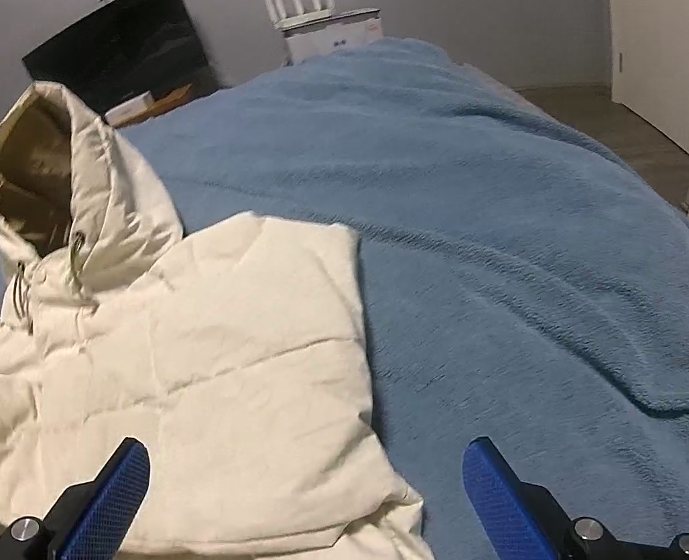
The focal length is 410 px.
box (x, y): (x=324, y=23)
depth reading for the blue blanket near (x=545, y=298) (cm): 25.5
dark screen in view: Yes
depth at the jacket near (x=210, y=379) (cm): 23.9
